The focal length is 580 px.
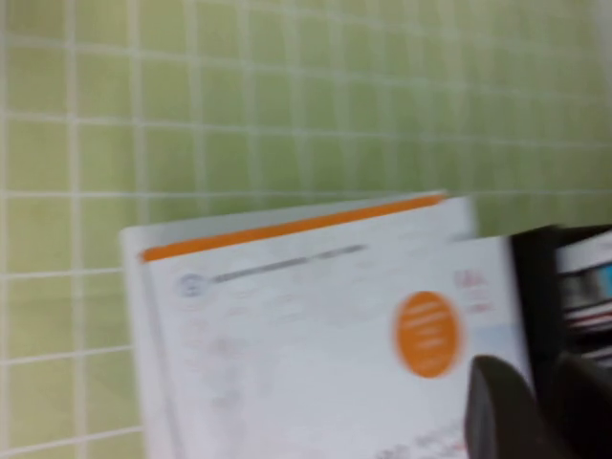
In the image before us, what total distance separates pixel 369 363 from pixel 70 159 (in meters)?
0.224

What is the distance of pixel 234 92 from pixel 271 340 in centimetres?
20.1

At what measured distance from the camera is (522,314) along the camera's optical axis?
39.7cm

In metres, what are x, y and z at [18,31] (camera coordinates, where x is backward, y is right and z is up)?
(-0.372, -0.178, 0.131)

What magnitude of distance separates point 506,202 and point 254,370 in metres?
0.317

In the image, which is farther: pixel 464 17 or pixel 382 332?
pixel 464 17

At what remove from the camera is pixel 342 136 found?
45.8 cm

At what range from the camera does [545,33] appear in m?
0.591

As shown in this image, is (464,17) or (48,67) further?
(464,17)

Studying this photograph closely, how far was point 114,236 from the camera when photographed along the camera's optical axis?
368 millimetres

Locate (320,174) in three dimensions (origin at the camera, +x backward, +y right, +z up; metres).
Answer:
(-0.443, 0.017, 0.048)

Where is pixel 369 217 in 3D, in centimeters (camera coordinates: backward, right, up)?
(-35.6, 4.4, 1.2)

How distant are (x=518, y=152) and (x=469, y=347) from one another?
248 millimetres

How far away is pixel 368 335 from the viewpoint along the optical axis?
1.100 feet

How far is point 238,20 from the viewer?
43.9cm

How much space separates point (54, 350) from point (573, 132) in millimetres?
506

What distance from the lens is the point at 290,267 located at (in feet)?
1.065

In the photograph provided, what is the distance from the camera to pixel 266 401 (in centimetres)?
30.2

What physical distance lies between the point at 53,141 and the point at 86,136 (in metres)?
0.020

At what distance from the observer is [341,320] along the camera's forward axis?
330mm
